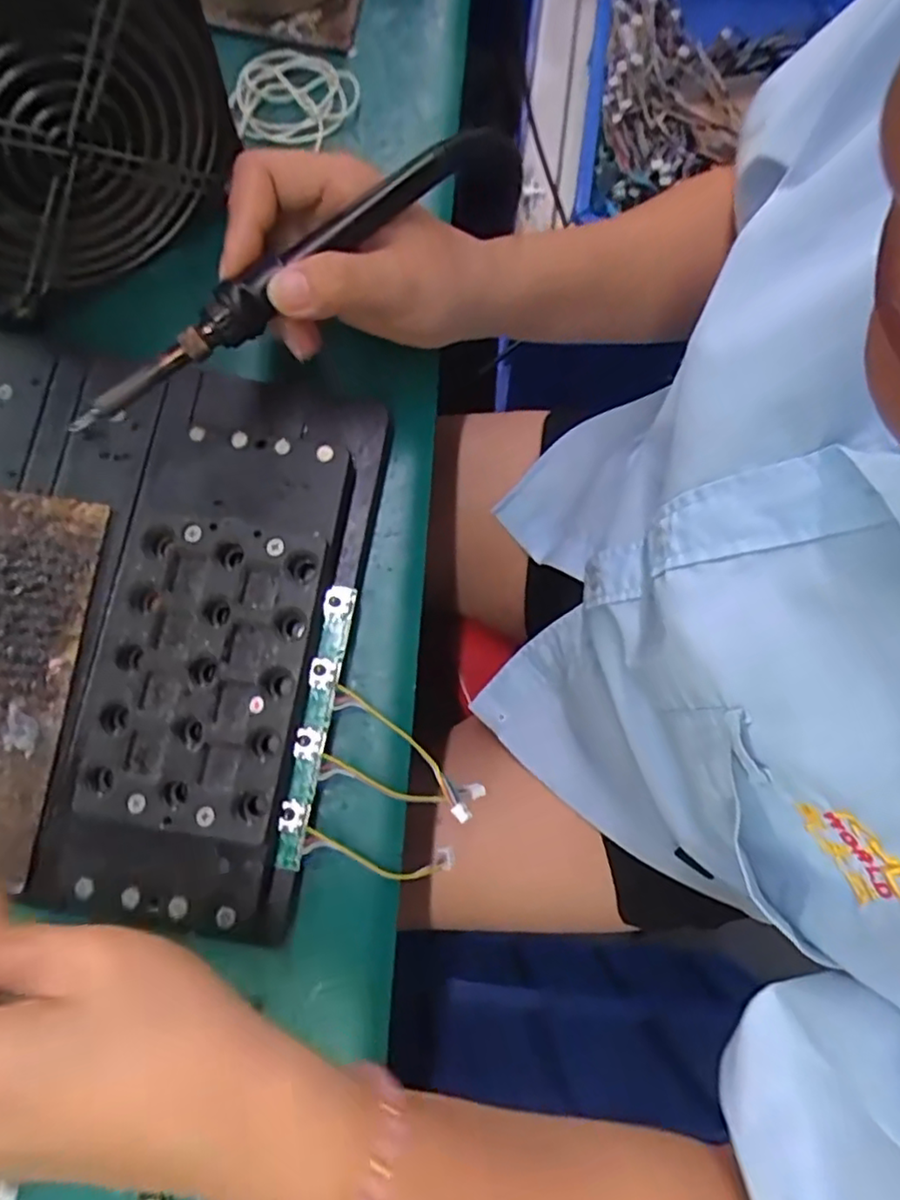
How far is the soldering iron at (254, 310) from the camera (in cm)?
26.5
